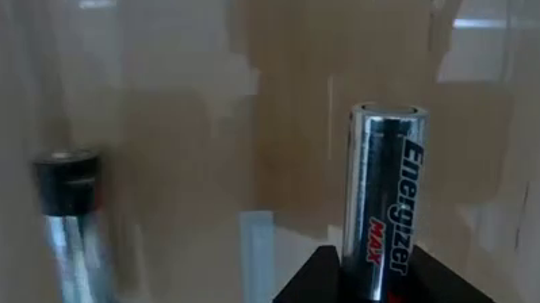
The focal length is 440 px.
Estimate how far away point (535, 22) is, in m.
0.12
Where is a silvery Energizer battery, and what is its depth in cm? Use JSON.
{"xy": [65, 168], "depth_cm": 10.8}
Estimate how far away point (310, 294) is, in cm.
7.7
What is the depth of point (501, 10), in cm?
12.0
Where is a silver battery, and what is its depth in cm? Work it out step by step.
Pixel: (386, 127)
Opposite edges: (376, 301), (388, 108)
Size in the image = √((388 - 376)² + (301 - 108)²) = 193 px
True size ≈ 3.6 cm
Distance from the camera = focal length × true size / size in the image = 440 × 3.6 / 193 = 8.2 cm
